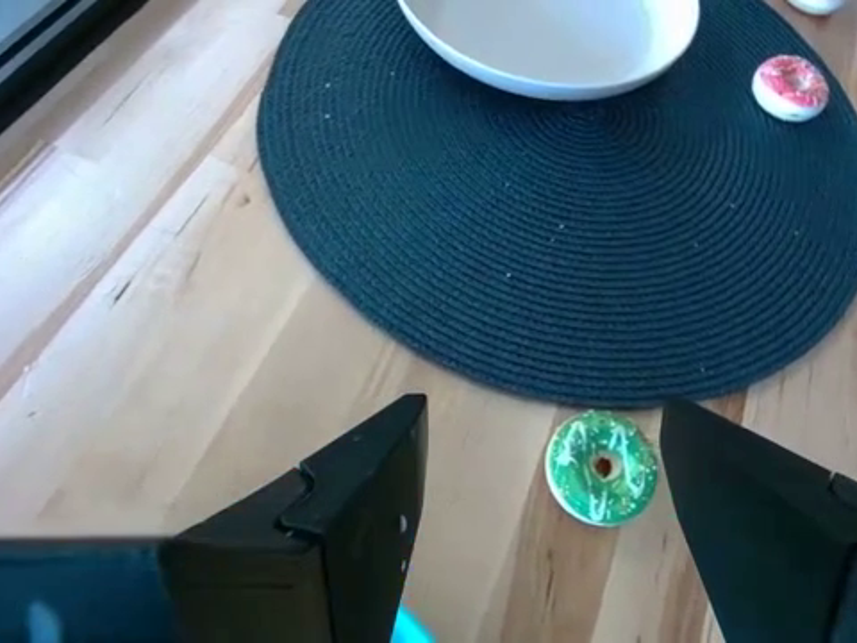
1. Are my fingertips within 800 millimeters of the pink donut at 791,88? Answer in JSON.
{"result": true}
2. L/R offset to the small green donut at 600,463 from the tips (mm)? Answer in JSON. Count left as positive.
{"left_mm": -32}
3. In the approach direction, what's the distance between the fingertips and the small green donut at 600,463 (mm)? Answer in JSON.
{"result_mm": 123}
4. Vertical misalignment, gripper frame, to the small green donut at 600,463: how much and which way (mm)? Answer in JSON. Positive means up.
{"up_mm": -88}
